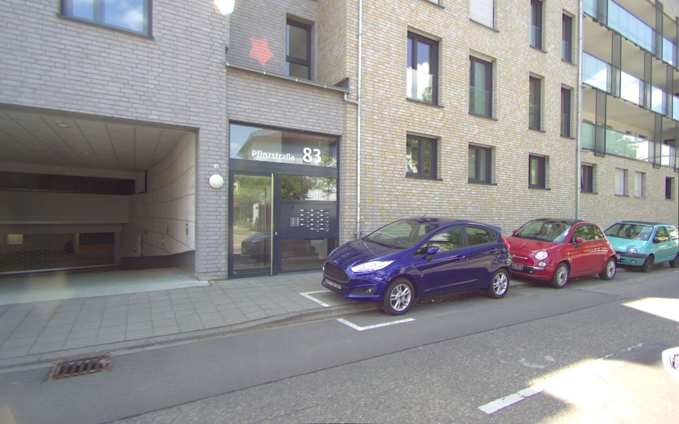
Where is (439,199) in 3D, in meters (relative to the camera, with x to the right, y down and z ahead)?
(2.94, -0.45, 10.56)

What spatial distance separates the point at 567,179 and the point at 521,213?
3583mm

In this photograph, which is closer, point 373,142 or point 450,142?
point 373,142

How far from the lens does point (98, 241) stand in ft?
85.5

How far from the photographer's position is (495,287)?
22.1ft

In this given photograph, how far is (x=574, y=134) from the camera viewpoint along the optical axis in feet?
47.8

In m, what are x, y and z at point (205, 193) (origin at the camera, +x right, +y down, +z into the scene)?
(-2.79, -0.42, 7.09)

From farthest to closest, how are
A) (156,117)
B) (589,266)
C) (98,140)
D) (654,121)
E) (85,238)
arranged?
(85,238)
(654,121)
(98,140)
(589,266)
(156,117)

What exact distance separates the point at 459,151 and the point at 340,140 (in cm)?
428

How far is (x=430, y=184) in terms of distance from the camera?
33.9 feet

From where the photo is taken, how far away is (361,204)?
29.8ft

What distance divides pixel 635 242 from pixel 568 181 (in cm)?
439

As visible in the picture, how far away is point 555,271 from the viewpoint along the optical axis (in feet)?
26.2

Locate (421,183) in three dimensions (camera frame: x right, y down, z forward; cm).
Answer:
(230, -88, 1015)

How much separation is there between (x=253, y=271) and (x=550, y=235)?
23.3 feet

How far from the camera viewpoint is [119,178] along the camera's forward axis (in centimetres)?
1967

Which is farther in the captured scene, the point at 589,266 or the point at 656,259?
the point at 656,259

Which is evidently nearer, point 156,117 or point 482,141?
point 156,117

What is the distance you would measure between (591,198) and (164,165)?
1796 cm

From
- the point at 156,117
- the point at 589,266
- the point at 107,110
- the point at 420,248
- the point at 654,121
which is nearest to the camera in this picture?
the point at 420,248

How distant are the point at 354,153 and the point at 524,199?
7598mm

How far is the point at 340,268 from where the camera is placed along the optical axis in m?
5.68

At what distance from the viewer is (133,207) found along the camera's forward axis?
1837cm
